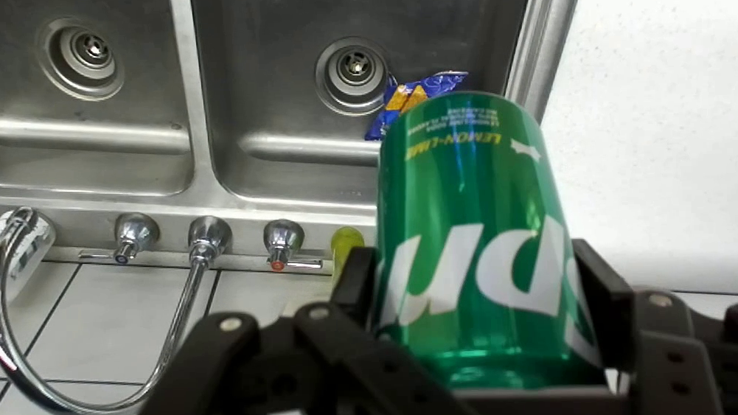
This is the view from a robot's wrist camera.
foreground pick, the spot at pixel [504, 414] vs the spot at pixel [216, 49]: The spot at pixel [504, 414].
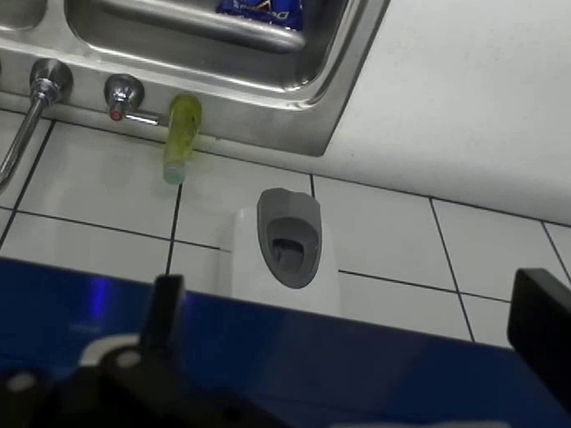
foreground pick, the spot at pixel [147, 294] vs the spot at pixel [269, 49]: The spot at pixel [147, 294].
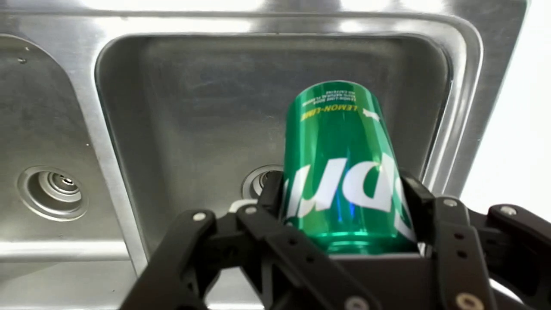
foreground pick, the spot at pixel [33, 158] vs the spot at pixel [60, 45]: The spot at pixel [60, 45].
